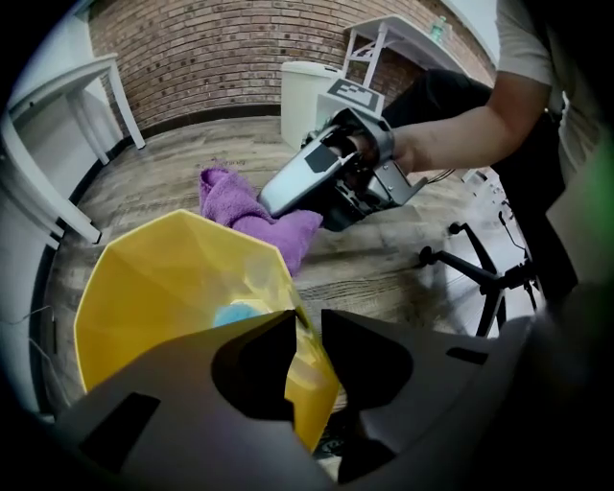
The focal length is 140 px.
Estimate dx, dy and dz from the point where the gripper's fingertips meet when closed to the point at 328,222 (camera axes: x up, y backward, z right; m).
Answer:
(0.076, -0.068, 0.019)

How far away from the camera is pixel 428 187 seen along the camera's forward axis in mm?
743

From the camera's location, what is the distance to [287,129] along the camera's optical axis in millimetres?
655

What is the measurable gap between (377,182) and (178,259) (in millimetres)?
218

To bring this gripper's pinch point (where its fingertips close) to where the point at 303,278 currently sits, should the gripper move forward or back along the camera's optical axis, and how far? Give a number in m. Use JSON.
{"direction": "forward", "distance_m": 0.267}

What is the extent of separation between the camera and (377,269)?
16.52 inches

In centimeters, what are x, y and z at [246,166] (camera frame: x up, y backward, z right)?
(32.9, -56.7, -26.7)

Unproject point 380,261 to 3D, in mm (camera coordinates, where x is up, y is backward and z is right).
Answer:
(-65, -435, 236)

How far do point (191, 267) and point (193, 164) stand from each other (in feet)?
2.328

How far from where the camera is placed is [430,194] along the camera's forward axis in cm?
70.8

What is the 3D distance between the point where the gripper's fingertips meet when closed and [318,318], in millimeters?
264

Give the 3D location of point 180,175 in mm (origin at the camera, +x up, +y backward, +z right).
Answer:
(296, -498, -570)

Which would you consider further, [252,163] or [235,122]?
[235,122]

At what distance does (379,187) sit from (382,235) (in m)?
0.410

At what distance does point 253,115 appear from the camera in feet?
2.873

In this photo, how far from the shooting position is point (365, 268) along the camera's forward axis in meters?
0.415

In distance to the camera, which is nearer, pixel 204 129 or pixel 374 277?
pixel 374 277

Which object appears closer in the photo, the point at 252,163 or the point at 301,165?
the point at 301,165

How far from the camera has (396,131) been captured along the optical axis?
0.134 meters

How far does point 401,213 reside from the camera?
1.851 ft

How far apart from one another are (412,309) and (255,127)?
1.252 m

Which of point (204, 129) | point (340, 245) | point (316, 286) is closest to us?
point (316, 286)

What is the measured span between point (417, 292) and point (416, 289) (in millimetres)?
10

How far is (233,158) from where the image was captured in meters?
0.587

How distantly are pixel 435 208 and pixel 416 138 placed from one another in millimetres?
774

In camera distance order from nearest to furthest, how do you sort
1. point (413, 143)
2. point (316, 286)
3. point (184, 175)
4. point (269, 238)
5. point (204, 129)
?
point (269, 238) < point (413, 143) < point (316, 286) < point (184, 175) < point (204, 129)

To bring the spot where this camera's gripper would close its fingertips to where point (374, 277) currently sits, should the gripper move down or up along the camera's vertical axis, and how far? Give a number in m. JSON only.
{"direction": "down", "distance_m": 0.057}
